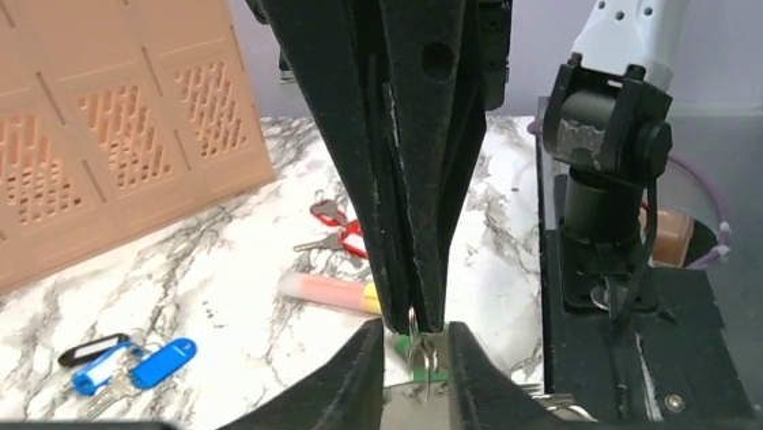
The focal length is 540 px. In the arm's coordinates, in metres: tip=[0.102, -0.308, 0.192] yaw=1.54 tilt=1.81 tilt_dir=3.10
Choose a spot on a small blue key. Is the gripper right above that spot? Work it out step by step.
Small blue key: at (180, 351)
Where the gripper would land: below the image
Gap right in the image ≈ -0.195 m
Gap up in the image ≈ 0.166 m
Image right, in the arm's axes = (cos(yaw), sin(yaw)) = (cos(1.54), sin(1.54)) = (0.031, 1.000)
Image up, in the arm's axes = (-sin(yaw), cos(yaw)) = (-1.000, 0.031)
Move = gap right × image right + gap up × image up = -0.195 × (0.031, 1.000) + 0.166 × (-1.000, 0.031) = (-0.172, -0.190) m
Goal = tip + move = (0.102, -0.308) + (-0.172, -0.190) = (-0.070, -0.498) m
Distance to move = √((-0.172)² + (-0.190)²) = 0.256 m
Lined up (within 0.02 m)? 0.256 ≥ 0.02, so no
